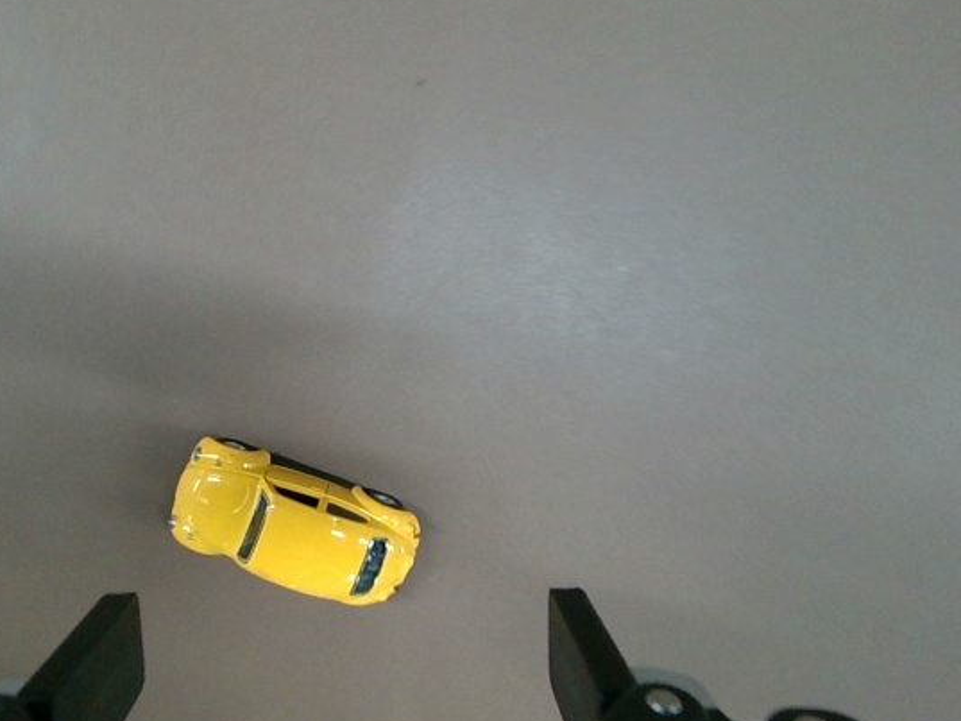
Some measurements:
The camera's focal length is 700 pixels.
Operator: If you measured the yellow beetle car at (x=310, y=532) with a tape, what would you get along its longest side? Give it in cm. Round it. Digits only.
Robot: 10
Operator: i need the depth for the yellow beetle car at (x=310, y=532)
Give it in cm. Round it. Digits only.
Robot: 27
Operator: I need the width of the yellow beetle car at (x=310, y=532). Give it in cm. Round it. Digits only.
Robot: 5
